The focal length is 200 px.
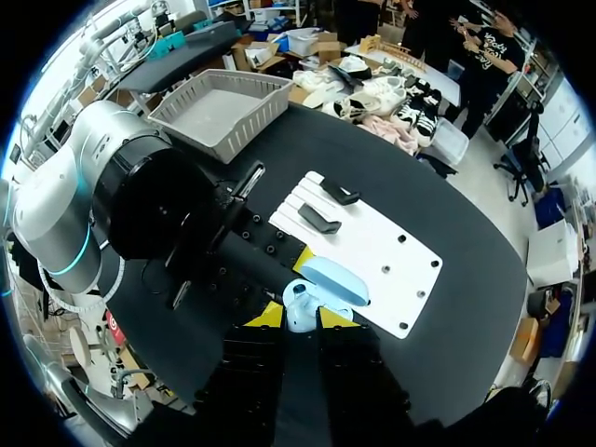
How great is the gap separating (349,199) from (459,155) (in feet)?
4.345

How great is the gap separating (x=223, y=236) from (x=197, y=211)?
0.025 metres

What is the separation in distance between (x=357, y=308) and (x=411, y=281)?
10.3 cm

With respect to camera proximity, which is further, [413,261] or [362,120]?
[362,120]

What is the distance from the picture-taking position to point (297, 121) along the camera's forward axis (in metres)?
0.398

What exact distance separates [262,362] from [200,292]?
28.2 centimetres

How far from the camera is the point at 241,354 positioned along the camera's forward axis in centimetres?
6.9

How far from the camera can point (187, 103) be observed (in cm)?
43.1

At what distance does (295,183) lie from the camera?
0.348 meters

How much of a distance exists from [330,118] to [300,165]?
0.522 feet

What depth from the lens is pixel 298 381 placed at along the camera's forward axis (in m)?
0.252

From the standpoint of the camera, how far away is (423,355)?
0.251 m

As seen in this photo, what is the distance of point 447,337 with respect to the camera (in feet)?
0.838

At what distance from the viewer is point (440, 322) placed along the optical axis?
0.871 ft

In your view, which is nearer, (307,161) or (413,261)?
(413,261)

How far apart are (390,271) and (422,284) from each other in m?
0.067

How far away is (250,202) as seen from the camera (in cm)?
33.9

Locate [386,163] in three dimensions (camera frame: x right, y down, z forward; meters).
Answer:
(0.174, -0.145, 0.359)

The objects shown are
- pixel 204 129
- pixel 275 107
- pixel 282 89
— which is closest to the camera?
pixel 282 89

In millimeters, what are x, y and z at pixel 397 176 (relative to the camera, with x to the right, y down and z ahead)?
(190, -115, 350)

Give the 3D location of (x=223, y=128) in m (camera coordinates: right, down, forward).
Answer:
(-0.193, -0.256, 0.403)

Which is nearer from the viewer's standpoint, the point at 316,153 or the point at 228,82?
the point at 316,153

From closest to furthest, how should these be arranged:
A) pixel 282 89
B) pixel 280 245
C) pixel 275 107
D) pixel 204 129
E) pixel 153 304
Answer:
pixel 280 245 < pixel 153 304 < pixel 282 89 < pixel 275 107 < pixel 204 129
